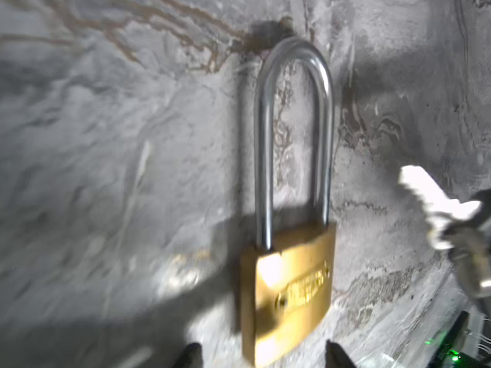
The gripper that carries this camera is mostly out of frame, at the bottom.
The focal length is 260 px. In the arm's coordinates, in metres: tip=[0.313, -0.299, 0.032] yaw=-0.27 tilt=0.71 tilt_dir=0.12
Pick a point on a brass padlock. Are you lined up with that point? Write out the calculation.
Brass padlock: at (289, 262)
Going straight down, the gripper lands at: (250, 348)
Offset right in the picture ~ 0.017 m
Offset up in the picture ~ 0.030 m
Picture right, in the arm's axes = (cos(yaw), sin(yaw)) = (cos(-0.27), sin(-0.27)) = (0.964, -0.267)
Picture up, in the arm's axes = (-sin(yaw), cos(yaw)) = (0.267, 0.964)
Move = offset right * picture right + offset up * picture up = 0.017 * (0.964, -0.267) + 0.030 * (0.267, 0.964) = (0.024, 0.024) m
New position = tip + move = (0.313, -0.299) + (0.024, 0.024) = (0.337, -0.275) m
Distance to move = sqrt(0.024**2 + 0.024**2) = 0.034 m
Lined up (within 0.02 m)? 0.034 >= 0.02, so no
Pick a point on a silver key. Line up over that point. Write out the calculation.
Silver key: at (446, 211)
Going straight down, the gripper lands at: (250, 348)
Offset right in the picture ~ 0.057 m
Offset up in the picture ~ 0.050 m
Picture right, in the arm's axes = (cos(yaw), sin(yaw)) = (cos(-0.27), sin(-0.27)) = (0.964, -0.267)
Picture up, in the arm's axes = (-sin(yaw), cos(yaw)) = (0.267, 0.964)
Move = offset right * picture right + offset up * picture up = 0.057 * (0.964, -0.267) + 0.050 * (0.267, 0.964) = (0.068, 0.033) m
New position = tip + move = (0.313, -0.299) + (0.068, 0.033) = (0.381, -0.266) m
Distance to move = sqrt(0.068**2 + 0.033**2) = 0.076 m
Lined up before moving (within 0.02 m)? 0.076 >= 0.02, so no
